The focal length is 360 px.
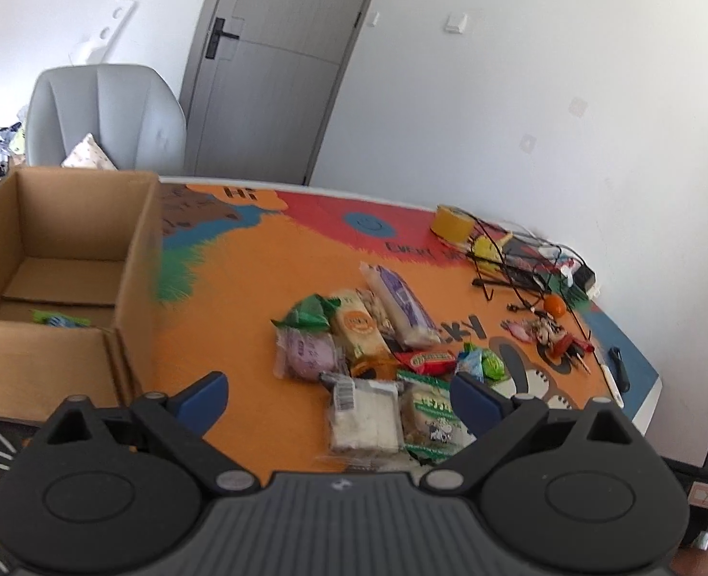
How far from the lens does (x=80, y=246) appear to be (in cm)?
27.5

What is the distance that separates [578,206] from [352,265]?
0.708m

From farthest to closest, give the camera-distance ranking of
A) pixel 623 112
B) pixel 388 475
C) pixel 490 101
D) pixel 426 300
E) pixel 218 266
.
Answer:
1. pixel 490 101
2. pixel 623 112
3. pixel 426 300
4. pixel 218 266
5. pixel 388 475

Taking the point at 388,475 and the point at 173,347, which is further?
the point at 173,347

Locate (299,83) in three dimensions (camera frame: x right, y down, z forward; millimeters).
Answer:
(-299, -1153, 1772)

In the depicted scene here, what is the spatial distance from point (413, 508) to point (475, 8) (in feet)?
4.971

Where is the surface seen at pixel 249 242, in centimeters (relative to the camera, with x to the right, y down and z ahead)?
(-13.0, -5.7, 43.2)

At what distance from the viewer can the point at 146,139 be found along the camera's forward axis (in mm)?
791

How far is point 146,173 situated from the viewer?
268mm

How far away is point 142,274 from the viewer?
0.661 feet

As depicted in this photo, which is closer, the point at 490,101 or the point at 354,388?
the point at 354,388

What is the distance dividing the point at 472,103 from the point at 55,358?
129.4cm

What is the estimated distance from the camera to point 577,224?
2.645 ft

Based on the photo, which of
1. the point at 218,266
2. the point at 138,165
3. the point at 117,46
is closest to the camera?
the point at 218,266

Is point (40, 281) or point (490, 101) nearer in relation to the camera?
point (40, 281)

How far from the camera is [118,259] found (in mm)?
300

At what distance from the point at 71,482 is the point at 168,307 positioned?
10.83 inches

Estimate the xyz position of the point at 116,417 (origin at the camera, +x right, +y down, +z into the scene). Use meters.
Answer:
(-0.065, 0.036, 0.078)

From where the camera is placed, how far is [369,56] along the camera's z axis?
160.4 centimetres

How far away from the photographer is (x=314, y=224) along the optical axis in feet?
1.751

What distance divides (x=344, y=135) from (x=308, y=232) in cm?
149.8

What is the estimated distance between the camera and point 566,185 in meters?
0.823

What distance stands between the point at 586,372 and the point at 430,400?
1.123 ft
